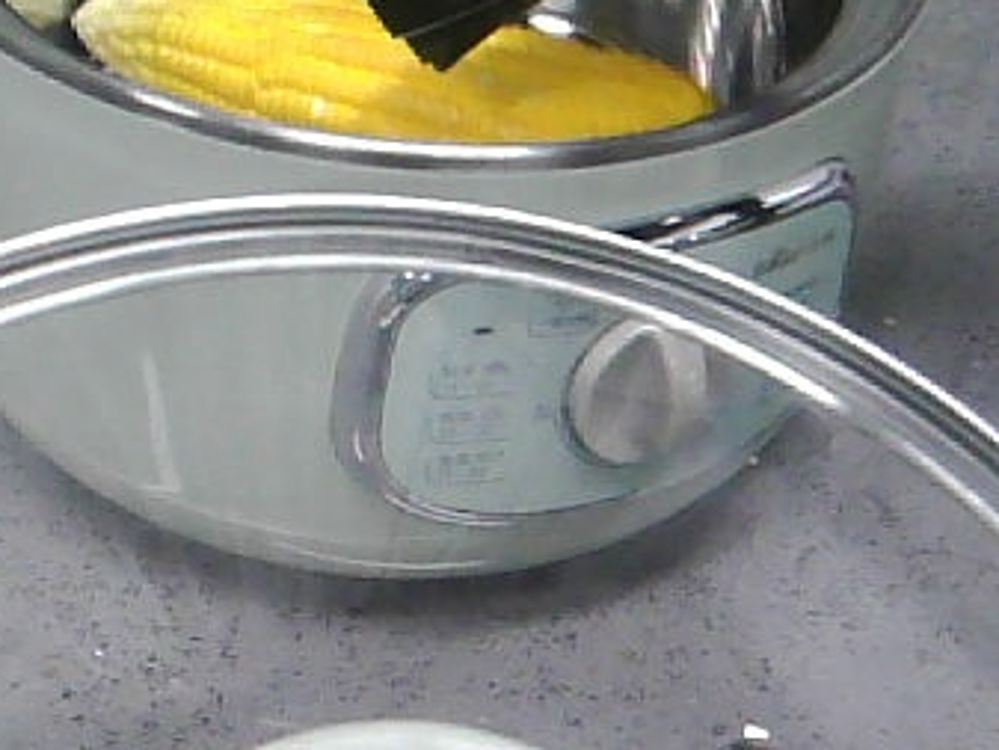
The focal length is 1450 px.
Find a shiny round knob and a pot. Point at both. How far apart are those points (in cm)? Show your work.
Shiny round knob: pixel (638, 386), depth ≈ 29.3 cm
Pot: pixel (446, 431), depth ≈ 29.7 cm
Difference across the image ≈ 4.0 cm
Depth difference = 29.7 − 29.3 = 0.4 cm
Total distance = √(difference across the image² + depth difference²) = √(4.0² + 0.4²) = 4.0 cm
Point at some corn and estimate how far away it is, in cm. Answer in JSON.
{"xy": [300, 54], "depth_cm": 36.7}
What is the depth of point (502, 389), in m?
0.291
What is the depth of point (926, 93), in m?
0.546
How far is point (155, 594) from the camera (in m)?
0.364
